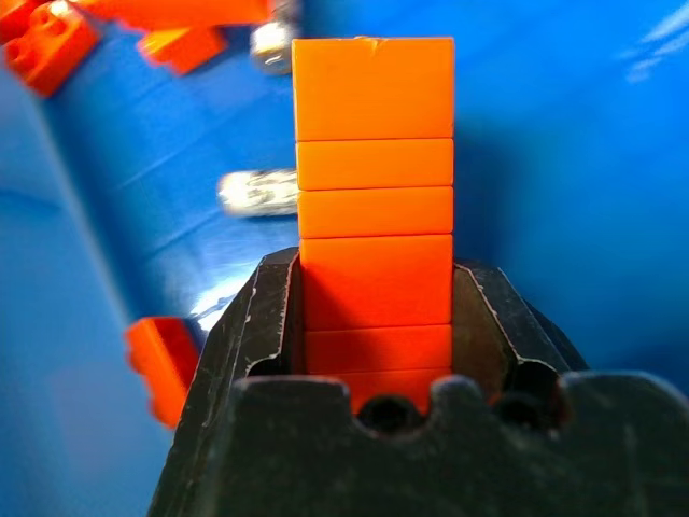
Depth estimate for the battery at (258, 192), please. Use m. 0.112 m
What is the direct line distance between the battery at (258, 192) and point (186, 340)? Use m. 0.044 m
Is it point (89, 41) or point (556, 147) that's closer to the camera? point (556, 147)
Tell me which of point (313, 204) and point (231, 373) sits nearer to the lens. point (231, 373)
Could you estimate how far point (186, 340) is from the camera? Use m. 0.114 m
Could you estimate how far point (552, 138) is from the camera? Use m. 0.117 m
Distance of point (641, 120) from the lens? Use m. 0.116 m
